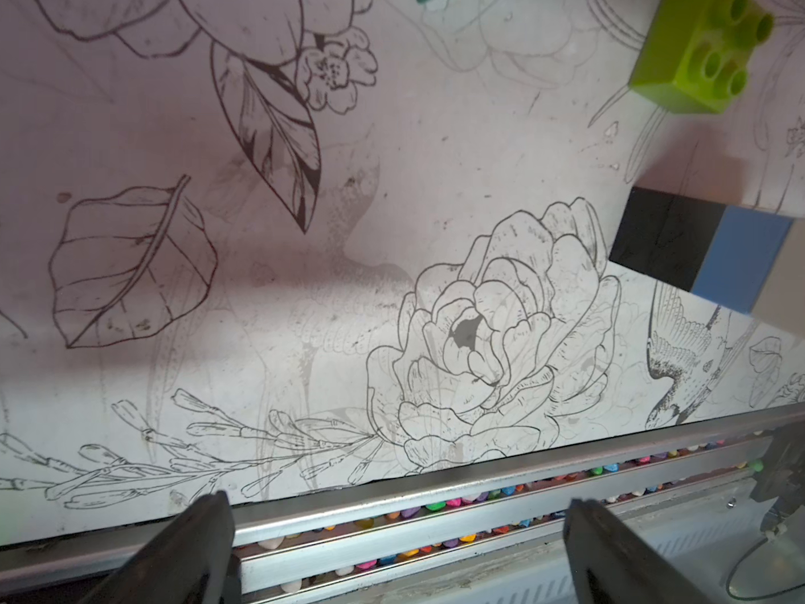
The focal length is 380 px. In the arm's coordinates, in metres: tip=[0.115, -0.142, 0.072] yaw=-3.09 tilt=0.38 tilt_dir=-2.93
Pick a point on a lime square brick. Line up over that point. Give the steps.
Lime square brick: at (706, 32)
Where the gripper would land: (342, 373)
Gap right in the image ~ 0.127 m
Gap up in the image ~ 0.110 m
Image right, in the arm's axes = (cos(yaw), sin(yaw)) = (cos(-3.09), sin(-3.09)) = (-0.999, -0.052)
Image up, in the arm's axes = (-sin(yaw), cos(yaw)) = (0.052, -0.999)
Move = gap right * image right + gap up * image up = 0.127 * (-0.999, -0.052) + 0.110 * (0.052, -0.999) = (-0.121, -0.116) m
Goal = tip + move = (0.115, -0.142) + (-0.121, -0.116) = (-0.006, -0.258) m
Length of the move = sqrt((-0.121)**2 + (-0.116)**2) = 0.168 m
Lined up already (within 0.02 m)? 0.168 >= 0.02, so no
